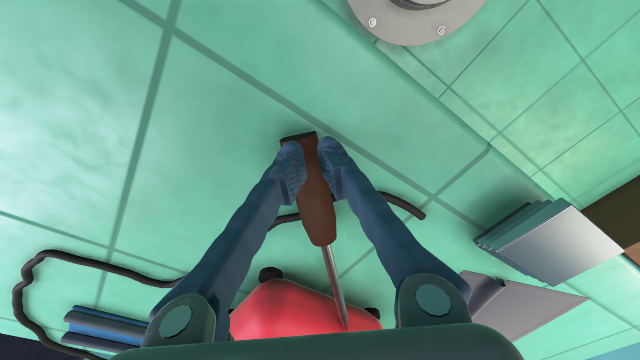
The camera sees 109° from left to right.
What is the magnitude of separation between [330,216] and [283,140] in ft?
0.296

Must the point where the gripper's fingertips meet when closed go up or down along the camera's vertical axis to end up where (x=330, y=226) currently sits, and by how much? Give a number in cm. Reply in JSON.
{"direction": "down", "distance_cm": 6.6}

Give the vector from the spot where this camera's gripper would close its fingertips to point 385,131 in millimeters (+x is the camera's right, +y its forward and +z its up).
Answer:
(70, 49, 31)

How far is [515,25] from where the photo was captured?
2.736 feet

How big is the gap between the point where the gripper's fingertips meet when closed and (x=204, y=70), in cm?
11.9

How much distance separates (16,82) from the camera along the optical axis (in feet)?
0.642

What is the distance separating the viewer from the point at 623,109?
1.010 metres

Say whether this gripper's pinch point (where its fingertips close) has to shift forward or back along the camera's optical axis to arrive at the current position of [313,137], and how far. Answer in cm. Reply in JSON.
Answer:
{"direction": "forward", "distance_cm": 3.2}

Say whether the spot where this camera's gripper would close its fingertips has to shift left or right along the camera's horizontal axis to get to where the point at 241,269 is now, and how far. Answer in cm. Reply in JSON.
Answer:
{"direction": "left", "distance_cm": 2.9}

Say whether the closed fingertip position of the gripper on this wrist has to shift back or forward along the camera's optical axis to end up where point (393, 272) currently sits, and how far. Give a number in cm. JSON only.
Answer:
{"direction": "back", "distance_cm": 8.6}

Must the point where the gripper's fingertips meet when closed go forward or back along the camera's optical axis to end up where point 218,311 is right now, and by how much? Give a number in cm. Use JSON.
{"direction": "back", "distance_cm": 9.7}

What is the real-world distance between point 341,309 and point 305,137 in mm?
233

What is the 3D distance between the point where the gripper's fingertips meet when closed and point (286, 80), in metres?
0.076

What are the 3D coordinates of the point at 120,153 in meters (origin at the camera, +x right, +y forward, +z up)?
(-0.203, 0.234, 0.027)

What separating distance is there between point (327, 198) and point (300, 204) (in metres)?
0.028

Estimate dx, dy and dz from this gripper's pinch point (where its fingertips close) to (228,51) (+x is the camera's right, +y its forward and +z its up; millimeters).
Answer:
(-68, 10, 87)

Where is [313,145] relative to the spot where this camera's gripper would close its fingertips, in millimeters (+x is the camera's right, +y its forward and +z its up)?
(0, 32, 14)

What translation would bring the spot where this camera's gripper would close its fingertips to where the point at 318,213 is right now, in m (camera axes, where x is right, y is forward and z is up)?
(0.004, 0.053, -0.050)

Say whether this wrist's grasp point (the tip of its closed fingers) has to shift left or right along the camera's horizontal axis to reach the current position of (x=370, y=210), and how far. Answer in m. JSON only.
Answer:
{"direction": "right", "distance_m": 0.029}

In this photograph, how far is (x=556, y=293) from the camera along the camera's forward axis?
38.7 centimetres
